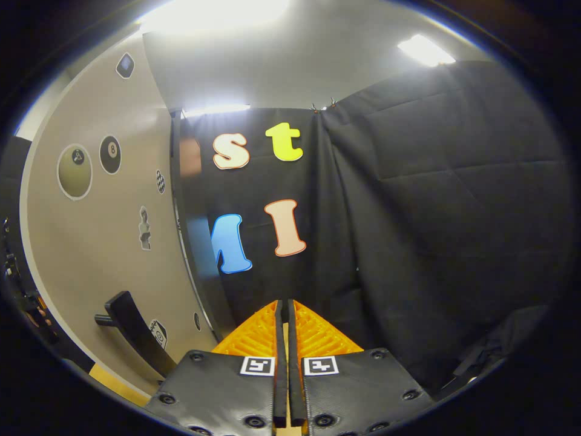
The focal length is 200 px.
Could you estimate how far the spot at pixel (321, 112) is from the camera (cm)? Number only.
=> 110.0
Could you estimate how far the spot at pixel (333, 320) is from the camera (cm)? Number only.
=> 99.6
Could you estimate how far the spot at pixel (256, 173) is from the camera (cm)? Number only.
=> 96.0
Could you estimate how far the spot at pixel (403, 274) is from the camera (cm)? Number only.
=> 75.5
Could you estimate how far the spot at pixel (400, 161) is from the camera (cm)? Number only.
=> 71.4
Could you estimate how far the spot at pixel (246, 86) is from the camera (cm)? Number only.
=> 98.8
camera to the spot at pixel (394, 241) distance pls
(in cm) Number only.
=> 79.7
